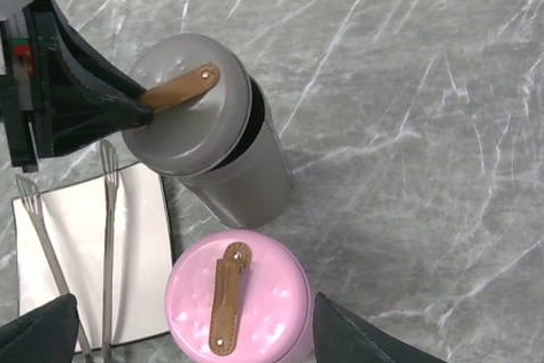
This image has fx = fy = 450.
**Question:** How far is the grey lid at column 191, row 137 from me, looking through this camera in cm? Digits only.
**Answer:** 33.4

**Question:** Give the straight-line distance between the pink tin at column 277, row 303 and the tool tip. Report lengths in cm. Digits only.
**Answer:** 17.8

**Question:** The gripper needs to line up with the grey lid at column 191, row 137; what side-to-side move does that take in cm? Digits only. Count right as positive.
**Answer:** -0.9

